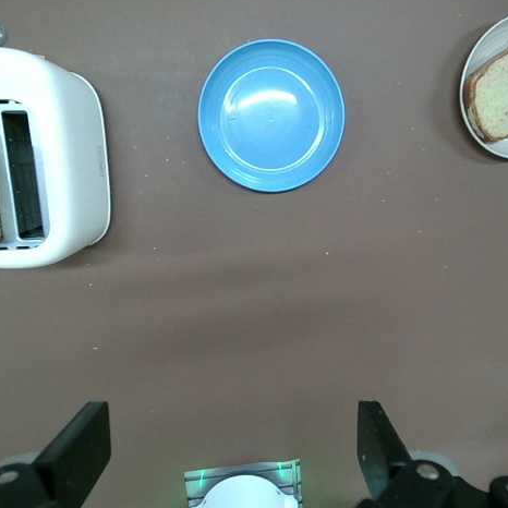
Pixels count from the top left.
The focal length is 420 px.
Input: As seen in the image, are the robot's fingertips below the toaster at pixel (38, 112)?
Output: Yes
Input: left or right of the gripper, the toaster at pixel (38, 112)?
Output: Left
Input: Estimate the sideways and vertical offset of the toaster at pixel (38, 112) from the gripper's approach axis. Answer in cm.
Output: 21.2 cm to the left, 17.7 cm up
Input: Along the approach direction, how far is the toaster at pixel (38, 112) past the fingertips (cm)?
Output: About 26.7 cm
